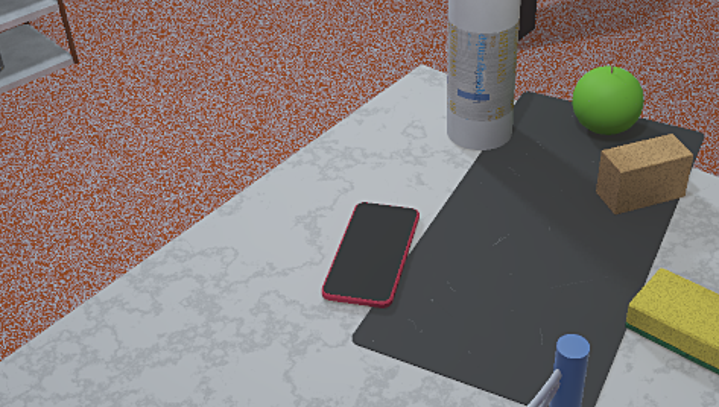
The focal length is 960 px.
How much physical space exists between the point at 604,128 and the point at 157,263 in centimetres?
50.4

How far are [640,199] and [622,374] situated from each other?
0.228 m

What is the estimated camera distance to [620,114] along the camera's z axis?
1050 millimetres

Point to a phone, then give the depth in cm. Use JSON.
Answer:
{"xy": [371, 255], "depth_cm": 94.4}

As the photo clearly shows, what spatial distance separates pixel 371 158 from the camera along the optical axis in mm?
1084

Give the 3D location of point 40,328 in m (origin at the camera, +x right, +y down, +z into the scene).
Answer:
(-0.588, 0.231, 1.822)

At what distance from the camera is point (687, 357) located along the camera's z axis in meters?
0.830

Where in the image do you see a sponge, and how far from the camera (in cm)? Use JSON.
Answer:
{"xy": [692, 321], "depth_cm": 82.6}

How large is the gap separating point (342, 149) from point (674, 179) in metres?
0.366

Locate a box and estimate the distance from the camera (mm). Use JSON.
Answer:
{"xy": [643, 173], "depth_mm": 962}

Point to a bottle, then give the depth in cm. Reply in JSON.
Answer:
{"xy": [482, 28], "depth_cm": 98.5}

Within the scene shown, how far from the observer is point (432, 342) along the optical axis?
86.4 centimetres

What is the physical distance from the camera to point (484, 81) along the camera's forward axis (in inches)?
40.38

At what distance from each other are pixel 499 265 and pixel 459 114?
0.206 metres

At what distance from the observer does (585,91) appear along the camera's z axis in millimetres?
1061

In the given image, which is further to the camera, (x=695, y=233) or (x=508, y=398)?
(x=695, y=233)

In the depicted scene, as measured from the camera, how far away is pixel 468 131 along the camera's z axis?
1071 millimetres

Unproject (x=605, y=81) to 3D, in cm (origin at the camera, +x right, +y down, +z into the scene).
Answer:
(27.3, -13.6, 105.3)

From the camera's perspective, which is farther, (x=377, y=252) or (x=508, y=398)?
(x=377, y=252)

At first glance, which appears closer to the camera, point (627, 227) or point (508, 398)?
point (508, 398)

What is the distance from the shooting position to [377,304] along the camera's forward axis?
89.6 cm
